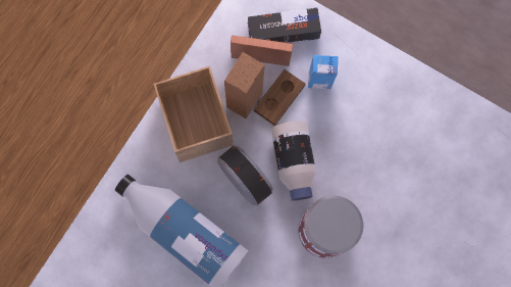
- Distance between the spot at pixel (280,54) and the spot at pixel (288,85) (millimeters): 56
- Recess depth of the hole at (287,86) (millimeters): 7
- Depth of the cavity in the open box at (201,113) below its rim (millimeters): 74
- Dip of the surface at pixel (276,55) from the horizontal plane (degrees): 90
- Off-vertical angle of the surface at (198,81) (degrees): 0
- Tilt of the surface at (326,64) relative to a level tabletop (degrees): 0
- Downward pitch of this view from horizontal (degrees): 78
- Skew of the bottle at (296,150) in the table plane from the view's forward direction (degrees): 14
